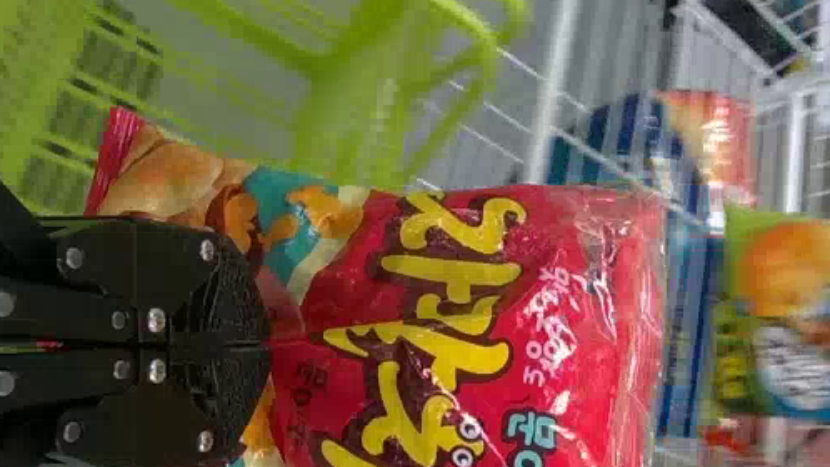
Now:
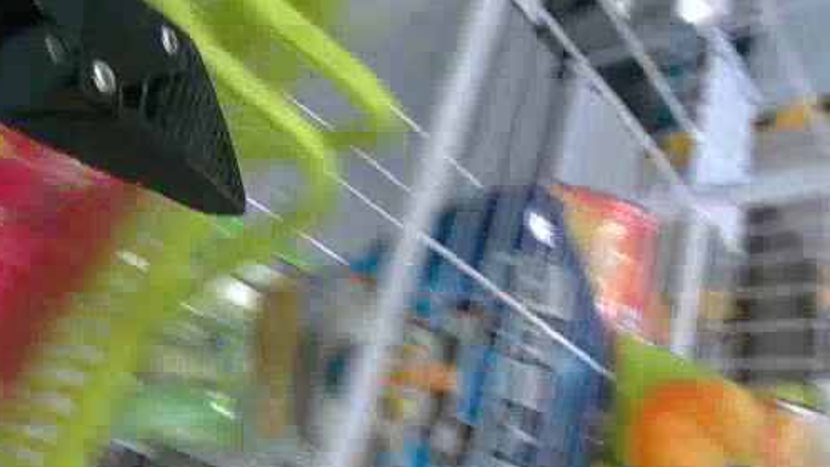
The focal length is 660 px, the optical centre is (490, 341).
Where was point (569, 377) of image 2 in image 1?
[687, 248]
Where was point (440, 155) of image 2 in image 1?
[559, 63]
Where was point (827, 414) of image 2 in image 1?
out of view
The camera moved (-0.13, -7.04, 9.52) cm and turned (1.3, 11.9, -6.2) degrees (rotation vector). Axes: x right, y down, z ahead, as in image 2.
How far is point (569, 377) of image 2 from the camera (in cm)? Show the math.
Match in image 1: (687, 248)
Lens distortion: small
Without the rotation = (687, 248) rotated by (-1.3, -11.9, 6.2) degrees = (552, 280)
Parallax in y = 280 - 377 = -97 px
Pixels from centre = 280 - 341 = -61 px
Depth = (focal length × move down - pixels from centre × move ahead) / parallax = (660 × (-7.04) - (-61) × 9.52) / (-97) = (-4646.4 - (-580.72)) / (-97) = -4065.68 / (-97) = 41.9 cm
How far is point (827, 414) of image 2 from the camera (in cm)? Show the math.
Match in image 1: out of view, so can't triangulate
Depth by eye ≈ 31.8 cm
